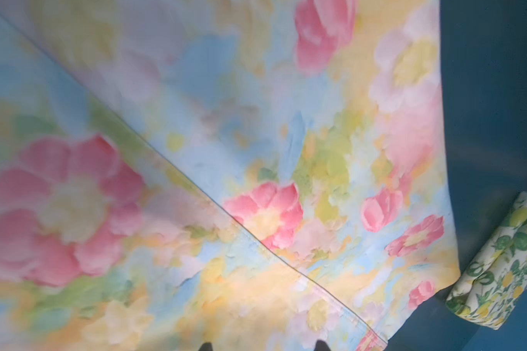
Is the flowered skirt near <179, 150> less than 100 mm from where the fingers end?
yes
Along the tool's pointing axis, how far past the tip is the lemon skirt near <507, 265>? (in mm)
roughly 195 mm
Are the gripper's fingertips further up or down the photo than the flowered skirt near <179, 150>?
down
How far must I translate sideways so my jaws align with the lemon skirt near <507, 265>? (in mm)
right 314 mm
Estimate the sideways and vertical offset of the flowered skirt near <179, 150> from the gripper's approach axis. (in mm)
left 34 mm and up 56 mm
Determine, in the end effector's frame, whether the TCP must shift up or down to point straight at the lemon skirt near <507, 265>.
down
